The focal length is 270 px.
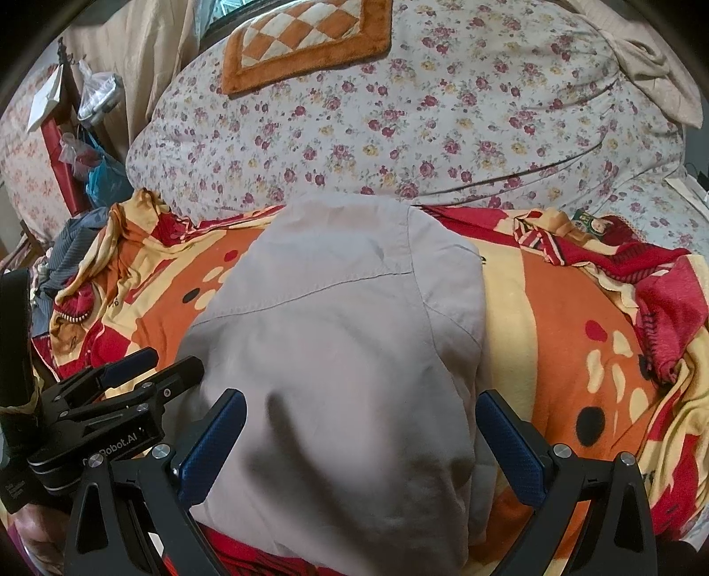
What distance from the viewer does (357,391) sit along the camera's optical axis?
12.3 centimetres

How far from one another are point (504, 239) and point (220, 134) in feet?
2.174

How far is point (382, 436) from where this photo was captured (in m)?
0.103

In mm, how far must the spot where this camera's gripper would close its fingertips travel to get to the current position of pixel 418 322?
47

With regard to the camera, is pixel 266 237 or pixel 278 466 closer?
pixel 278 466

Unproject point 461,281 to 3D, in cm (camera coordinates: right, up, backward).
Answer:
(6.7, 2.0, -16.5)

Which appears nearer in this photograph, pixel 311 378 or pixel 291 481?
pixel 291 481

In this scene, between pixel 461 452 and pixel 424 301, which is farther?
pixel 424 301

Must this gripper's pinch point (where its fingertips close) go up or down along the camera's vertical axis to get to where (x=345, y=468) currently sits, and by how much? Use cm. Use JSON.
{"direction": "down", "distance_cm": 2.8}

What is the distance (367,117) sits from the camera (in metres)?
0.406

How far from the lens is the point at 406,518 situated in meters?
0.080

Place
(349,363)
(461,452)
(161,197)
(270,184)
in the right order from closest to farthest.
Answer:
(461,452) → (349,363) → (270,184) → (161,197)

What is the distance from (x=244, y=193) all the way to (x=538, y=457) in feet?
2.050

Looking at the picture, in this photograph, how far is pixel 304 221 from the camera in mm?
249

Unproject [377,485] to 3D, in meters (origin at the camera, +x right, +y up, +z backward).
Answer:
(0.008, -0.068, -0.092)

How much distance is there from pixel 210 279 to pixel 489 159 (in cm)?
48.7

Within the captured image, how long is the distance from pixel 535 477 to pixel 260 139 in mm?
649

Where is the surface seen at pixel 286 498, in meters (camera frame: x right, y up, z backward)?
(-0.031, -0.083, -0.099)

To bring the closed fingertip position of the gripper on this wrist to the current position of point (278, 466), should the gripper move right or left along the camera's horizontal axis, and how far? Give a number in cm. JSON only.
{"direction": "left", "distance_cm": 3.7}

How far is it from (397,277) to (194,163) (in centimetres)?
68.8

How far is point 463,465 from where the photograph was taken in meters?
0.085

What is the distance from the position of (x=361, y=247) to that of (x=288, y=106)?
468 millimetres

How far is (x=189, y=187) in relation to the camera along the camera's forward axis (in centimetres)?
55.7

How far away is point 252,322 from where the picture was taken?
0.179 meters

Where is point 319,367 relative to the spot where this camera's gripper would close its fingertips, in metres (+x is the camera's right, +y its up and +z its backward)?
(-0.020, 0.008, -0.010)

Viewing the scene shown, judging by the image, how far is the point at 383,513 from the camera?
0.085 metres

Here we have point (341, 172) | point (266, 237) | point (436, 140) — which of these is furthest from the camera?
point (341, 172)
